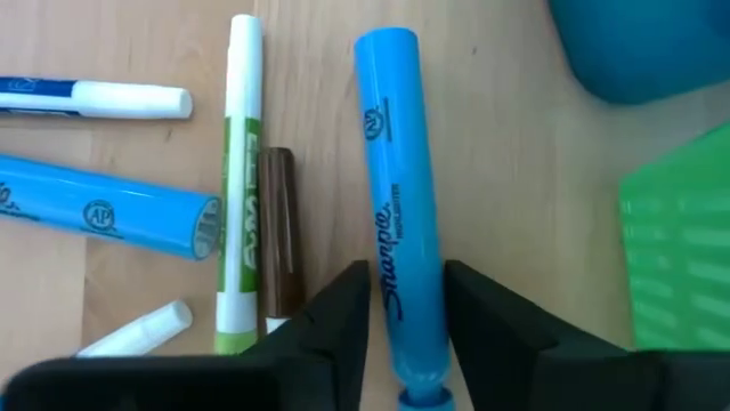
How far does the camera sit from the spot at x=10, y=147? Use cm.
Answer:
Around 9.8 cm.
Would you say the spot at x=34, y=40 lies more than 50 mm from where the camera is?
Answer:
Yep.
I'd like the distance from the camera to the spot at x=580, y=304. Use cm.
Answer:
Around 10.3 cm.
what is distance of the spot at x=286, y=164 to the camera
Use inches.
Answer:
Around 3.8 in.
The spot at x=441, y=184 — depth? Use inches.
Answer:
Around 4.1 in.
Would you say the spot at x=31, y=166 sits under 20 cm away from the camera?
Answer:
Yep.
